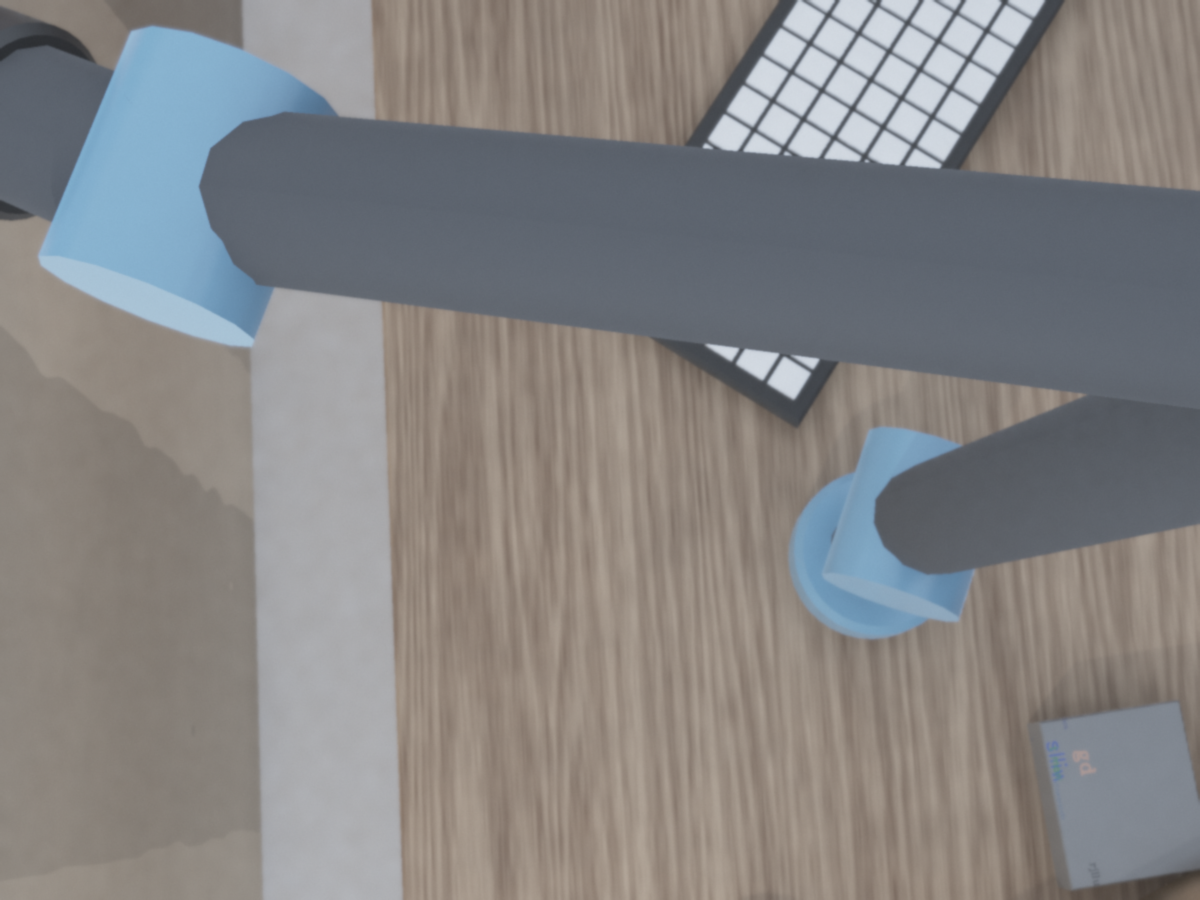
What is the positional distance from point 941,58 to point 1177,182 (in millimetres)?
144

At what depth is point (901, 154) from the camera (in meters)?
0.994

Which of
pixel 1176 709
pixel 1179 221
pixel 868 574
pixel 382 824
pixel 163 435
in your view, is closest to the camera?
pixel 1179 221

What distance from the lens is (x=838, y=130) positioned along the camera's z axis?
999 millimetres

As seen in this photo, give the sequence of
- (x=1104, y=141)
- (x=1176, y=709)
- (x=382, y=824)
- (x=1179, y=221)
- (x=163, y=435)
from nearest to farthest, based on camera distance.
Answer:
(x=1179, y=221) < (x=1176, y=709) < (x=1104, y=141) < (x=163, y=435) < (x=382, y=824)

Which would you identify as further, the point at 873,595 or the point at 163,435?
the point at 163,435

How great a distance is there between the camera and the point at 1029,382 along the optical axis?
1.413 ft

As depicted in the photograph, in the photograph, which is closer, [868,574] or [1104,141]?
[868,574]

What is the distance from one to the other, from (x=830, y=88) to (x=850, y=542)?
29.3 centimetres

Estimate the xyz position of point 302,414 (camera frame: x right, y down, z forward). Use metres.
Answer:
(-0.291, -0.035, 1.841)

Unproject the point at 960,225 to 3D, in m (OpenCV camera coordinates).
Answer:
(0.081, -0.050, 0.422)

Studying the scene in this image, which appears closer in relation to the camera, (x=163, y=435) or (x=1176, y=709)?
(x=1176, y=709)

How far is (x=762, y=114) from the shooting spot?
1000 millimetres

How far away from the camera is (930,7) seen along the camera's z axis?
1.008 metres

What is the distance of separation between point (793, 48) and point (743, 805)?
0.398 meters

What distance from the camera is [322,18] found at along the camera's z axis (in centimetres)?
190.9

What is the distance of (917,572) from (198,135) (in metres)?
0.411

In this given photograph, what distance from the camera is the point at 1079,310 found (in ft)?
1.347

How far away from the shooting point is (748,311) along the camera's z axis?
44.6cm

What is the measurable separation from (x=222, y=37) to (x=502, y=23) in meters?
0.835

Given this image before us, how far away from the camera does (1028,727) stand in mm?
958

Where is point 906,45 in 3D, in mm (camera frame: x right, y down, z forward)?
(163, -216, 1004)

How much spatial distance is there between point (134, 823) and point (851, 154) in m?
0.669
